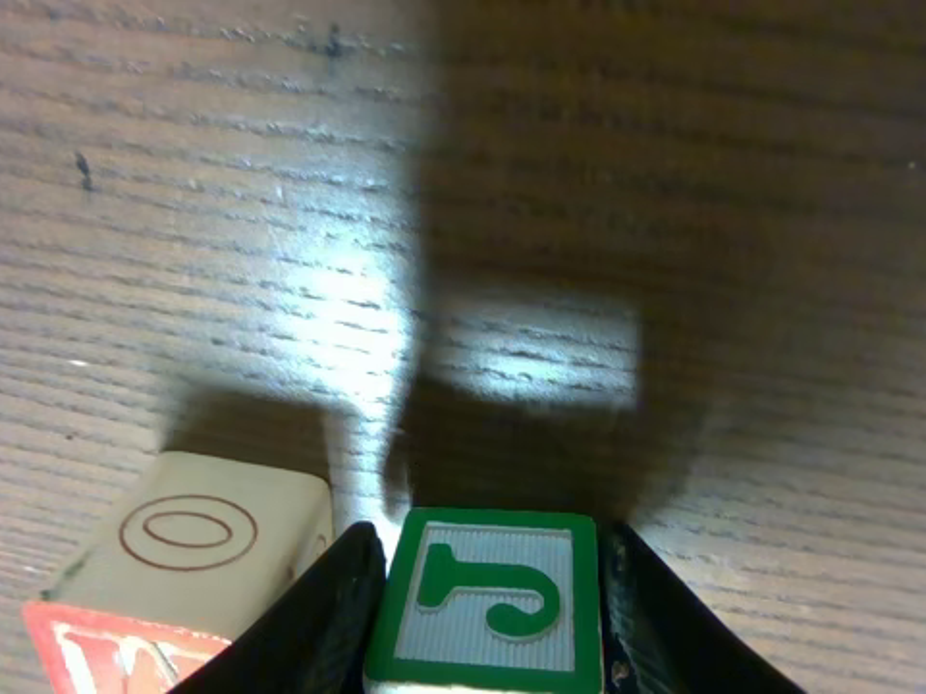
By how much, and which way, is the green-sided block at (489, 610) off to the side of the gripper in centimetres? right by 0.2 cm
